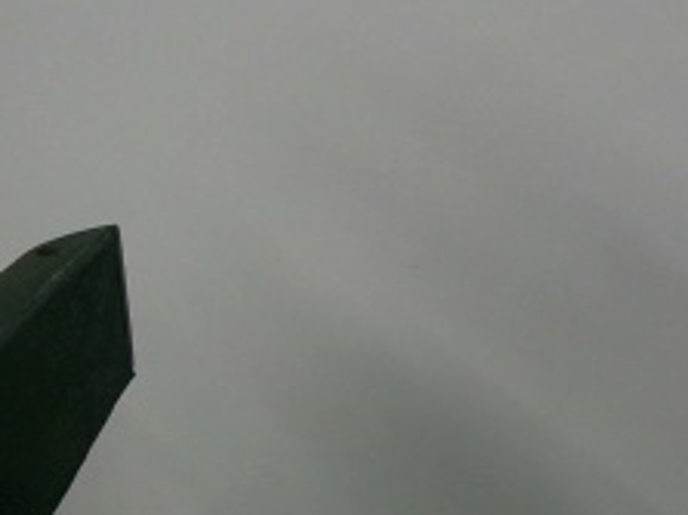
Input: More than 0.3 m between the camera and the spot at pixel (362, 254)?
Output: No
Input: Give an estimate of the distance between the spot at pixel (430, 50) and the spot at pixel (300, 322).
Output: 0.089 m
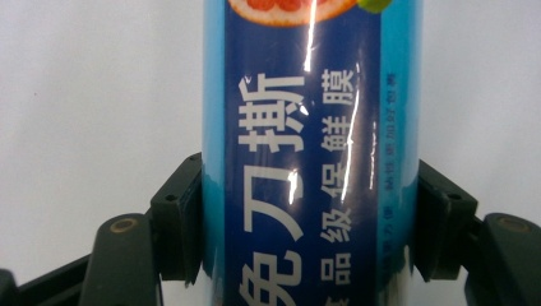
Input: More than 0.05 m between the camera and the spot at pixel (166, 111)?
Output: Yes
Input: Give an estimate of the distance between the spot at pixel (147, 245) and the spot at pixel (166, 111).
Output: 0.066 m
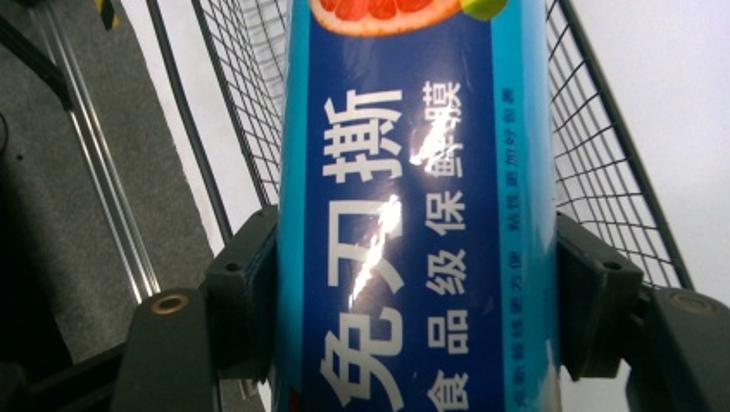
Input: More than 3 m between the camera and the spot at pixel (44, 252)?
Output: No
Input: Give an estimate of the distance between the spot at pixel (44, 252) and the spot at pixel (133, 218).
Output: 0.401 m
